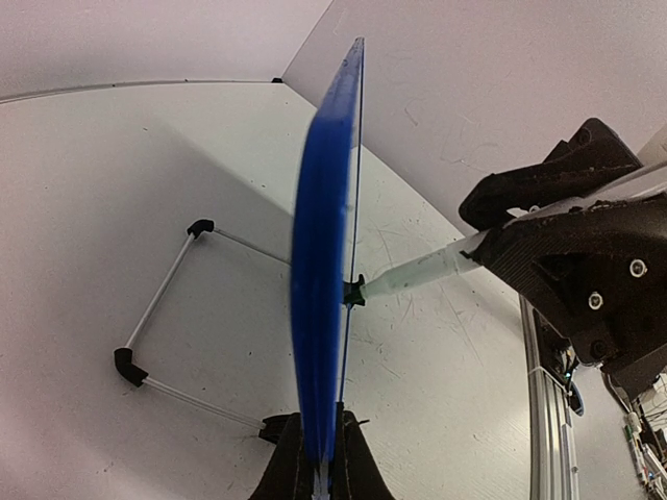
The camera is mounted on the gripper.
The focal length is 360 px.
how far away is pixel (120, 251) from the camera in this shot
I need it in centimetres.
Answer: 24.3 centimetres
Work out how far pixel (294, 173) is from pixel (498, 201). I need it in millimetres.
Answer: 414 millimetres
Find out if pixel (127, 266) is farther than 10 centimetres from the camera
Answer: Yes
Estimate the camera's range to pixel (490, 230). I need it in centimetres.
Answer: 9.3 centimetres
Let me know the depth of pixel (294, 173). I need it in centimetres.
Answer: 49.0 centimetres
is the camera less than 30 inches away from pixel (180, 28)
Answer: Yes
